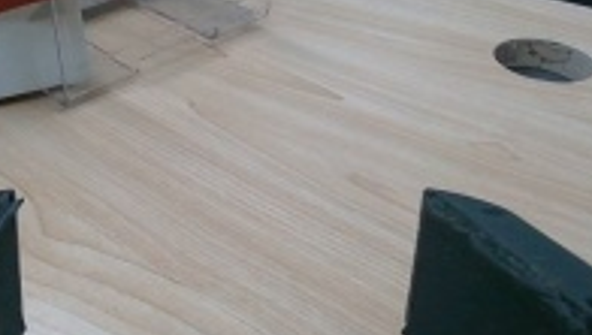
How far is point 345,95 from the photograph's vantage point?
341 millimetres

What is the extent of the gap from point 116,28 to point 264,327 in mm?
239

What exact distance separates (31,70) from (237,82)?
0.344 feet

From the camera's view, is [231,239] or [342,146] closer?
[231,239]

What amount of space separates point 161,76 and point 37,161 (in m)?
0.091

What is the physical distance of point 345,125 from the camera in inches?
12.57

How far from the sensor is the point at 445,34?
404 millimetres

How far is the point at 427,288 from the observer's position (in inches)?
3.90

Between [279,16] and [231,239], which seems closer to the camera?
[231,239]

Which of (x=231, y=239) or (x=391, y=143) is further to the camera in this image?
(x=391, y=143)

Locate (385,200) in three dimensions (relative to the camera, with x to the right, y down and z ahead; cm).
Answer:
(3.4, 1.4, 27.6)

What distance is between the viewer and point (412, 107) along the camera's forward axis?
1.104 feet

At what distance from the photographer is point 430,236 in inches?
3.87

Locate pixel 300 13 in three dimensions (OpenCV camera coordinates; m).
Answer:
(0.001, -0.095, 0.418)

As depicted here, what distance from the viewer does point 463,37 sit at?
0.401 meters

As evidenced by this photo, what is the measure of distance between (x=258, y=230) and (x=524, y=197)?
0.109m

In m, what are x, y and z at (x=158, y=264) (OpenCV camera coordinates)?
(-0.050, 0.035, 0.235)

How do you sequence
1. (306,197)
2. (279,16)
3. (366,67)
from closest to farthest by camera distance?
(306,197)
(366,67)
(279,16)

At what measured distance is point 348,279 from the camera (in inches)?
9.43

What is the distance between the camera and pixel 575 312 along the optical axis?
7.3cm

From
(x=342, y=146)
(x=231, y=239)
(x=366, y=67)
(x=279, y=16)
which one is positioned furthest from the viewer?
(x=279, y=16)

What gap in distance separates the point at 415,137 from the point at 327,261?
0.094 metres

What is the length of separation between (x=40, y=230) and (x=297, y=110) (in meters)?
0.139
